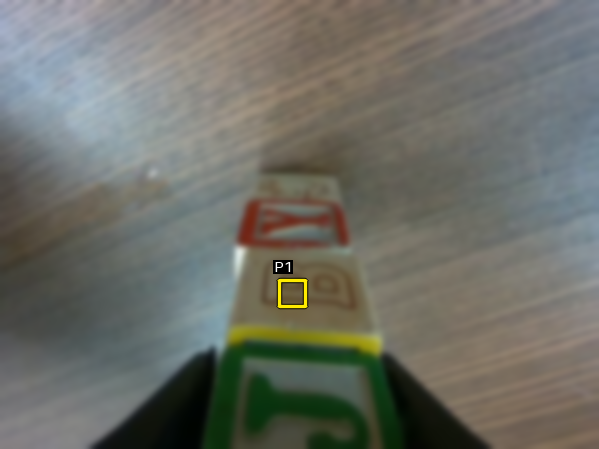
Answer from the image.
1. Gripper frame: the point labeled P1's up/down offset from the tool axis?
Approximately 2.2 centimeters up.
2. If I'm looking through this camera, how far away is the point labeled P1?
8.5 centimeters or so.
